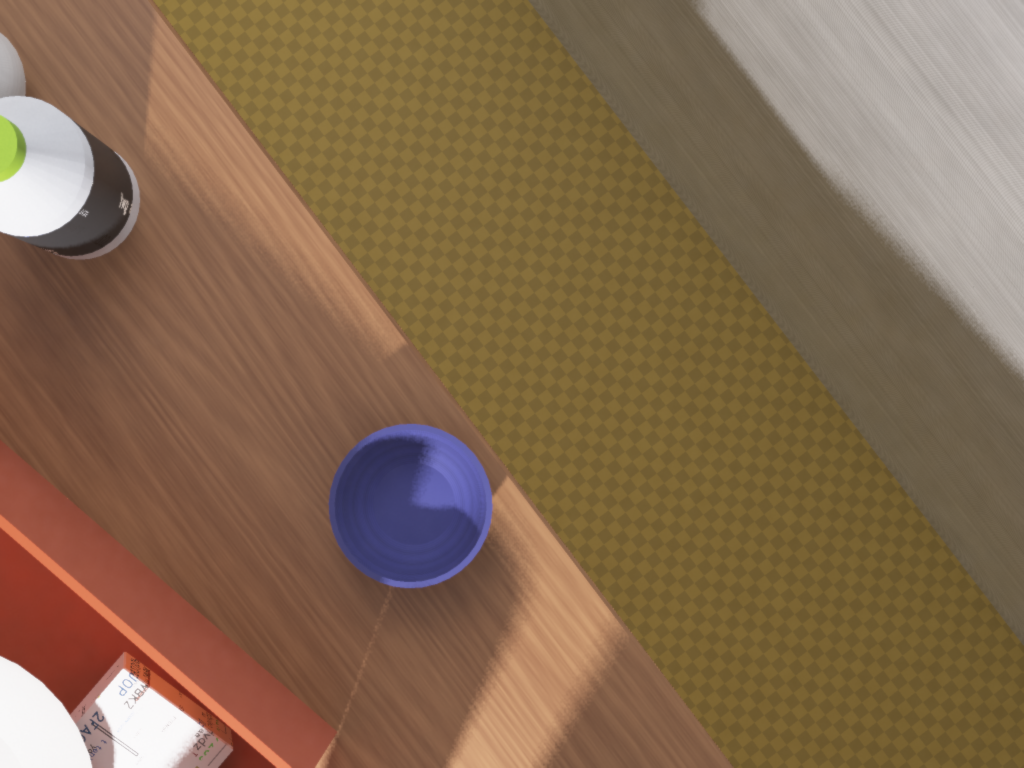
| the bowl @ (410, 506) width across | 82 mm |
